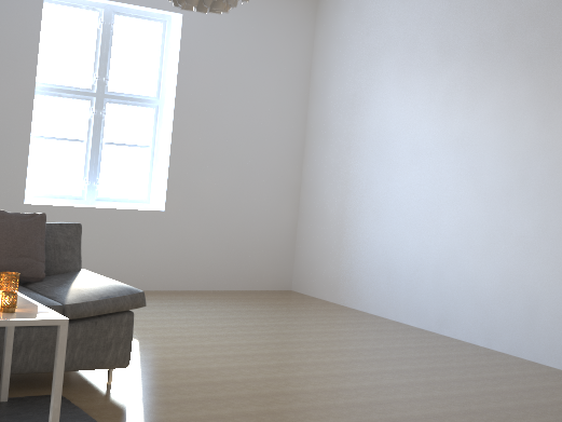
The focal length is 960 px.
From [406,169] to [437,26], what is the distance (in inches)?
46.7

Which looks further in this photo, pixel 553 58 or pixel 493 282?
pixel 493 282

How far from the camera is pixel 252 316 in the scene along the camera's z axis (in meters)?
7.43

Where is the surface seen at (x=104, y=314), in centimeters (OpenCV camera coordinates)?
(-88, 51, 491)

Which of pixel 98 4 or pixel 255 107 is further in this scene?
pixel 255 107

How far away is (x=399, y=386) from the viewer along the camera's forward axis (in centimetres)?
542

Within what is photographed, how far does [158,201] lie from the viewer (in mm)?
8494

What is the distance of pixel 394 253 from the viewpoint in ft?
25.7

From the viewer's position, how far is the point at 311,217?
29.2ft

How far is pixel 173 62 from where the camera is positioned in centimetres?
839

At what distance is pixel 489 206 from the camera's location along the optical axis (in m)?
6.90

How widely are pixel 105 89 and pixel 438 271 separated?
3.21 metres

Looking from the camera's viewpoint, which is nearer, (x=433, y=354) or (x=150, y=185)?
(x=433, y=354)

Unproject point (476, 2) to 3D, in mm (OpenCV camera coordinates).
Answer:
(1481, -1581, 7107)

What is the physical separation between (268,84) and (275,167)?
30.5 inches

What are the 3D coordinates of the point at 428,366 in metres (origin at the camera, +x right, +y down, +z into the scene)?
(0.93, 0.98, 6.05)

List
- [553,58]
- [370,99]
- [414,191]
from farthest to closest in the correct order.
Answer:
1. [370,99]
2. [414,191]
3. [553,58]

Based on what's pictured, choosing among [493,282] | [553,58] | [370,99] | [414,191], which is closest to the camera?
[553,58]

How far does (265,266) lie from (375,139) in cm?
169

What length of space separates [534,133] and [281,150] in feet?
9.72

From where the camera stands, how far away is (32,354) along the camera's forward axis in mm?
4688

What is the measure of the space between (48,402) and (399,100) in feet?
14.0

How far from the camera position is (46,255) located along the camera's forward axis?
548 cm
